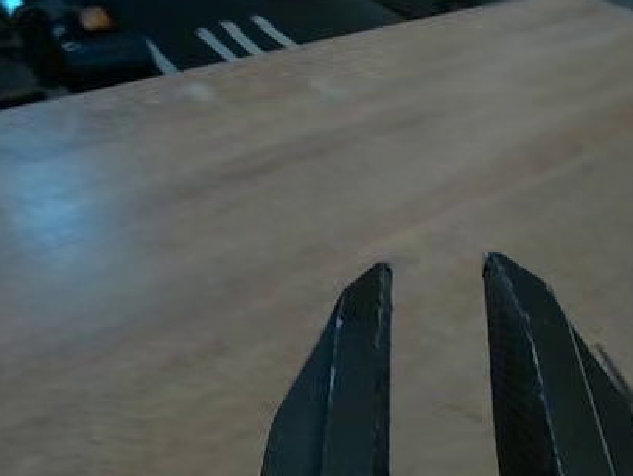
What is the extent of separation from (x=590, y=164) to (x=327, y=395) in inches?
14.38

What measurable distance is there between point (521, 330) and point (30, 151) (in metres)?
0.39

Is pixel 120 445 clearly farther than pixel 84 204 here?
No

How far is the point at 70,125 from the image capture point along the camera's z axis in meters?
0.43

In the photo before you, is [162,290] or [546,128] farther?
[546,128]

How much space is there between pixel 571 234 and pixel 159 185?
0.774ft

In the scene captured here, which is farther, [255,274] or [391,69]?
[391,69]

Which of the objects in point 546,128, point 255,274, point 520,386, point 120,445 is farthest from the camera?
point 546,128

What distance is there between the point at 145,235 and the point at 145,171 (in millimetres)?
61

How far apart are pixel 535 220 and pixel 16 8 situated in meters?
1.08

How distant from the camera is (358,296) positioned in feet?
0.31

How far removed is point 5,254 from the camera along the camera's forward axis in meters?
0.34

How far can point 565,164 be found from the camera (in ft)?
1.28

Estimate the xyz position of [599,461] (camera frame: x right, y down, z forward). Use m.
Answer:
(0.030, 0.023, 0.065)

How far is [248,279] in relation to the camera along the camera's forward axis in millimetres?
317

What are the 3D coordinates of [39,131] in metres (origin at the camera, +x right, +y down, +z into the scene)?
(-0.179, -0.070, 0.430)

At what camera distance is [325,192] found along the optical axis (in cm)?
37.2

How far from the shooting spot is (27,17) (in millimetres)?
1136

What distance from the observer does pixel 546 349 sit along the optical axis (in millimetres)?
78

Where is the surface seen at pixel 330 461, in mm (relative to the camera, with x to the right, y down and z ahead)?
(2, 23, 68)

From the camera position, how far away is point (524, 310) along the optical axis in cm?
8.5

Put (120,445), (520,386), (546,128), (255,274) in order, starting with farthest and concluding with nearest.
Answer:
(546,128), (255,274), (120,445), (520,386)

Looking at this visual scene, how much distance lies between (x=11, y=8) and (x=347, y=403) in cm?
126.0
